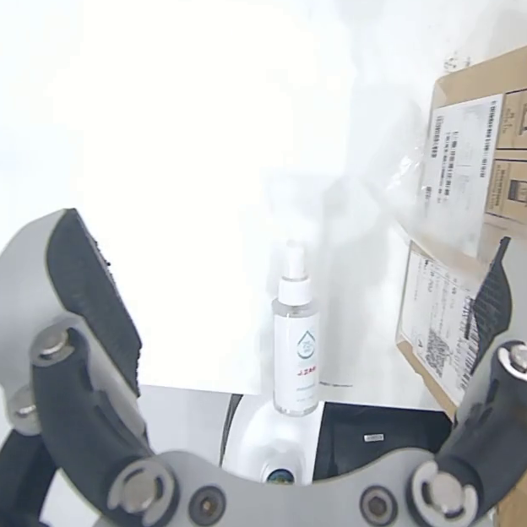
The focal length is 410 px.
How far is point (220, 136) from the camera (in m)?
0.32
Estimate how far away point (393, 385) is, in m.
0.38
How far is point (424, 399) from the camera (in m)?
0.39
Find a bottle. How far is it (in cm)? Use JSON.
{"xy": [296, 330], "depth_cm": 31.4}
